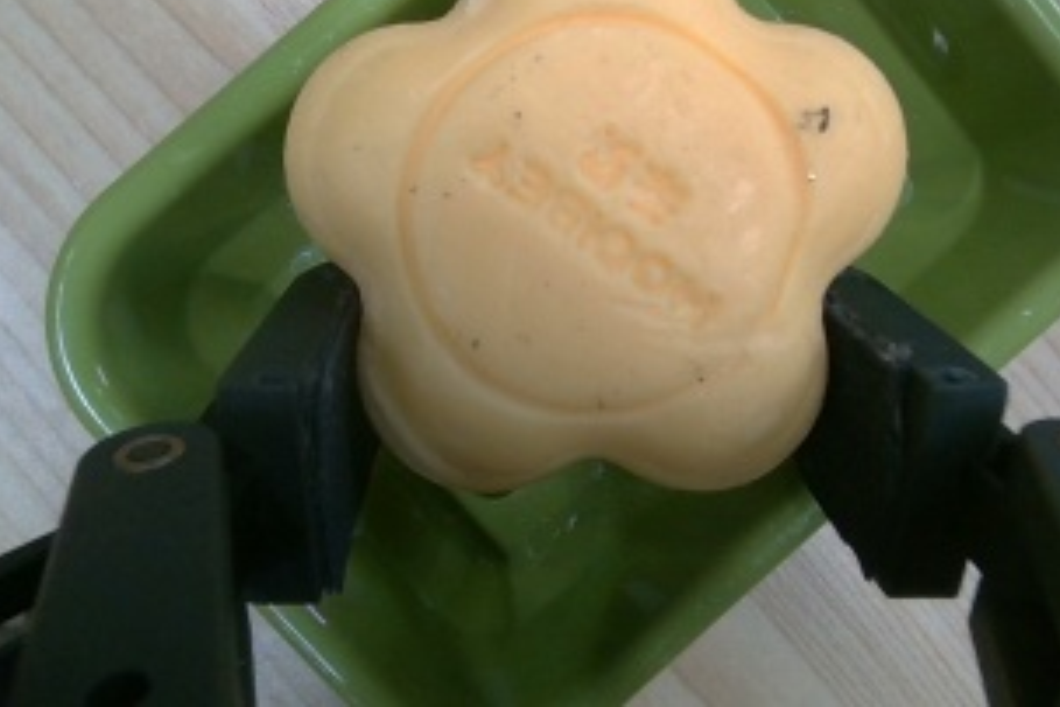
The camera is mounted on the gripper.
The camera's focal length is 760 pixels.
How wide must the gripper open to fit around the yellow flower-shaped soap at [599, 155]? (Unit: inches) Leave out the unit.

2.3

What's the distance to the green soap dish at [533, 593] from the camera position? (Unit: inches) Leave out the unit.

4.4

